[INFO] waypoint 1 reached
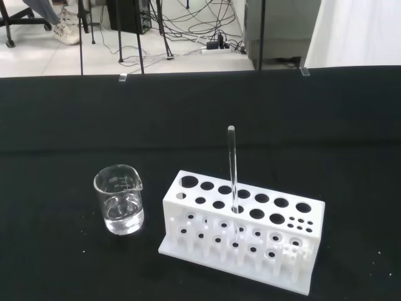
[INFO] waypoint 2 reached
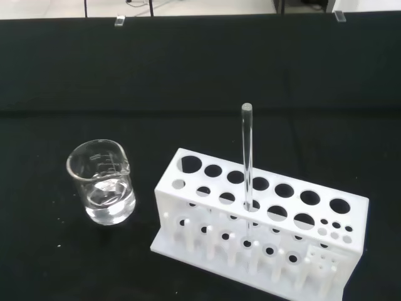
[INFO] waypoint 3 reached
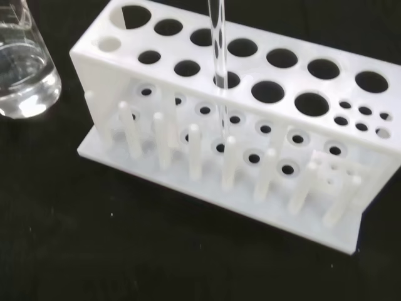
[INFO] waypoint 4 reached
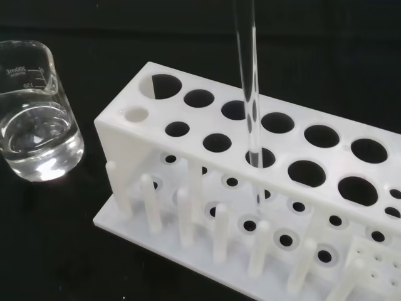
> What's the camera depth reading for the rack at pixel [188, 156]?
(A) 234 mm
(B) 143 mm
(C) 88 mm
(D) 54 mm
A
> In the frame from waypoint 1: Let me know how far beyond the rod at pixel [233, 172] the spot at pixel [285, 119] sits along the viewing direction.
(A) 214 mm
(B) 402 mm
B
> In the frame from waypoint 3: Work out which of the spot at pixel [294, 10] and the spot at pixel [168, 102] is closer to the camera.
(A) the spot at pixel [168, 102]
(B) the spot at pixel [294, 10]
A
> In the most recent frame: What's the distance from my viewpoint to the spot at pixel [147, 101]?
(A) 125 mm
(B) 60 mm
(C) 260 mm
C
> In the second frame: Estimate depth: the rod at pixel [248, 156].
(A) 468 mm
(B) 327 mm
B
